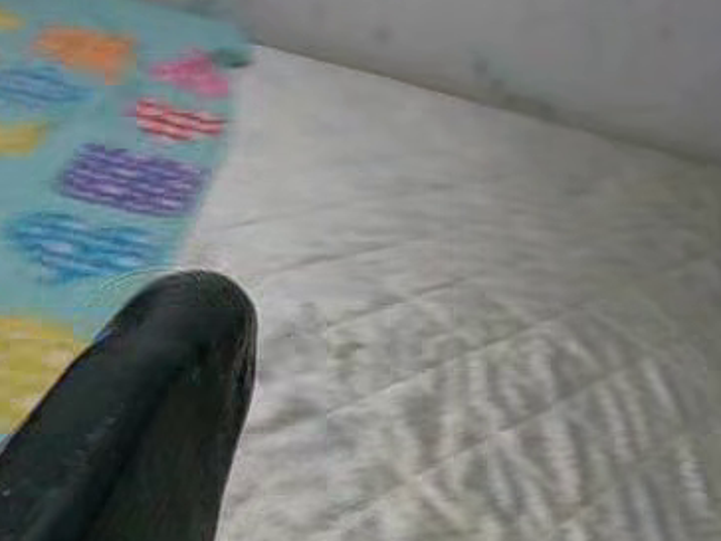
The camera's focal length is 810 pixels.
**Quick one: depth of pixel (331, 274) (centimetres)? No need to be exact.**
Pixel (331, 274) sits about 85 cm away.

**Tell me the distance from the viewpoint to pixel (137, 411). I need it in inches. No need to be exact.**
3 in from the camera.

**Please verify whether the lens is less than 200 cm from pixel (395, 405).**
yes

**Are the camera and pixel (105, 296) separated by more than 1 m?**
no

